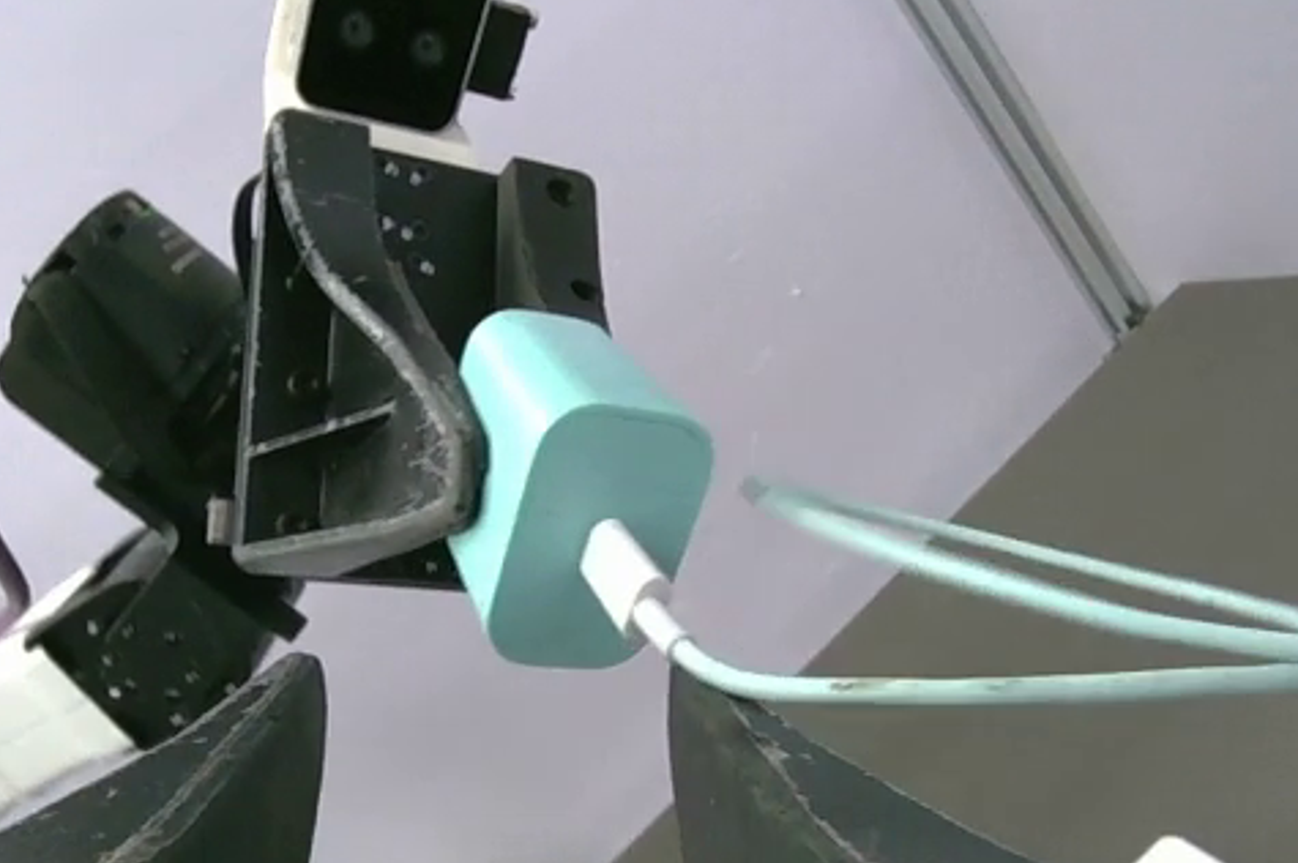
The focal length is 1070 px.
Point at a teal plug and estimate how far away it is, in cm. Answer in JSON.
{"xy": [588, 443], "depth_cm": 14.4}
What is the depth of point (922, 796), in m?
0.625
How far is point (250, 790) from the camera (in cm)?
10.5
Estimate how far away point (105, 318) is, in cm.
30.0
